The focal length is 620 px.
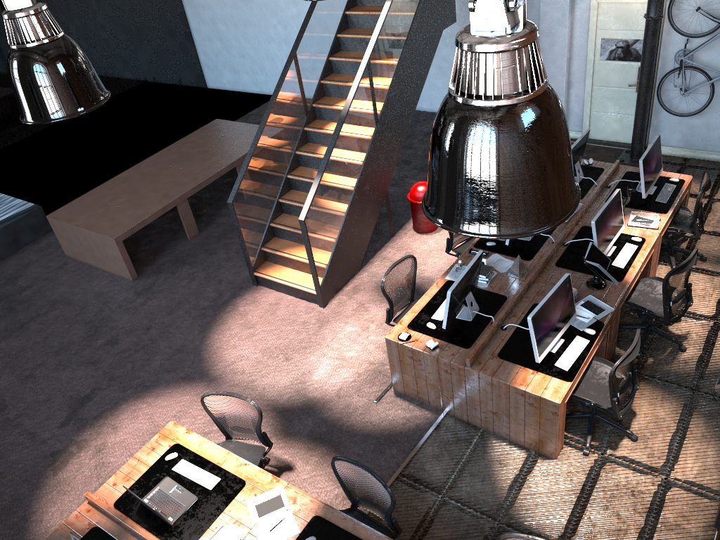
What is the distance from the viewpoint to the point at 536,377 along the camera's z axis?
5.32 meters

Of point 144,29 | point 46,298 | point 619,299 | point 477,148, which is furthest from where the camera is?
point 144,29

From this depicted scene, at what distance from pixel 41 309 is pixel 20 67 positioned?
6.55 meters

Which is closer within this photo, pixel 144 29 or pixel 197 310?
pixel 197 310

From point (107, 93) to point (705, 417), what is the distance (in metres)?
5.51

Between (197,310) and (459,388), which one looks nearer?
(459,388)

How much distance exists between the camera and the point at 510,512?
5.16 m

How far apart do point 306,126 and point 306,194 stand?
37.1 inches

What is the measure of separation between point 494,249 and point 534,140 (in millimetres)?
5474

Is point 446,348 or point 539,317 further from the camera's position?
point 446,348

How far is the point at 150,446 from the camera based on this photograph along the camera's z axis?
5.33m

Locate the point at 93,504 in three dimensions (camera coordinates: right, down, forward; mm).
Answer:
(-2088, 1840, 4893)

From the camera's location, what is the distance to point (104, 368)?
7389mm

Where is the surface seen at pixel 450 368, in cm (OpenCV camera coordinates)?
(82, 89, 567)

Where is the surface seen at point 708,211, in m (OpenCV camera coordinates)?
(4.57, -0.77, 8.18)

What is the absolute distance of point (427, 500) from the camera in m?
5.36

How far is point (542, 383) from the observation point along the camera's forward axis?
526cm

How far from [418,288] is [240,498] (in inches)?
146

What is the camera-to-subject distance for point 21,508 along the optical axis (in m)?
5.90

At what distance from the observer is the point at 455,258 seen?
815cm

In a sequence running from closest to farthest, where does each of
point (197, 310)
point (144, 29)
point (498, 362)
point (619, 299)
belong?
point (498, 362)
point (619, 299)
point (197, 310)
point (144, 29)

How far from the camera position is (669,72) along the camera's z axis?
8.70 meters

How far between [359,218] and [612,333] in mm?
3339
